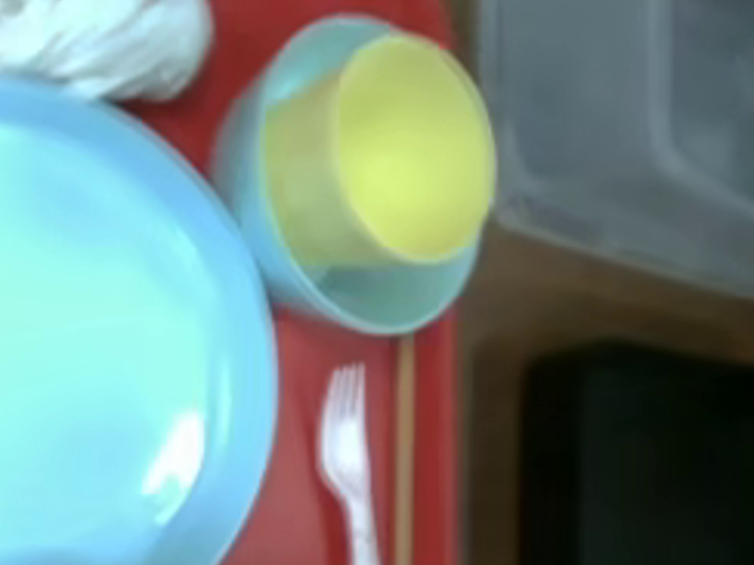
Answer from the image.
- Looking at the picture, what's the actual width of the yellow cup?
- 82 millimetres
- Which is the far one, the bowl at (378,297) or the yellow cup?
- the bowl
